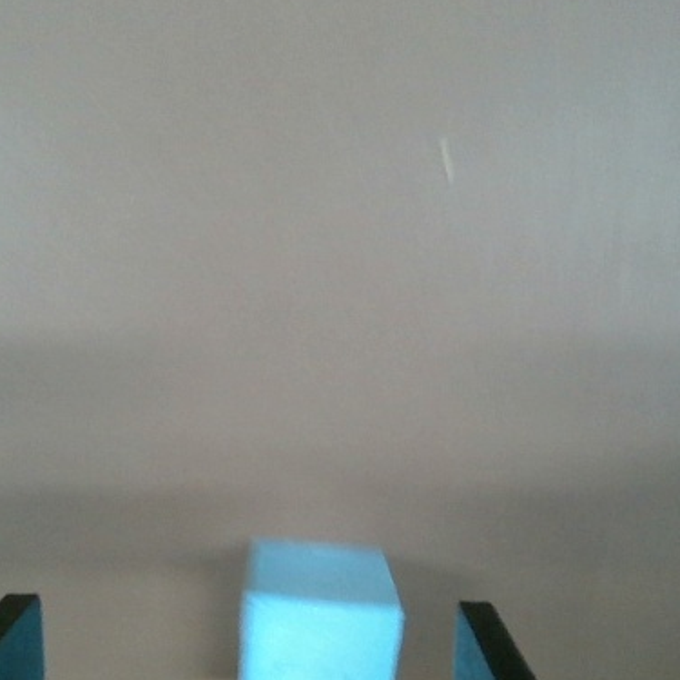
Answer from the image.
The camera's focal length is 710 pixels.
[request] Measure how far the blue block located at <318, 641> is from the gripper's fingertips.
Options: 2.5 in | 9.2 in | 4.7 in
[reply] 4.7 in
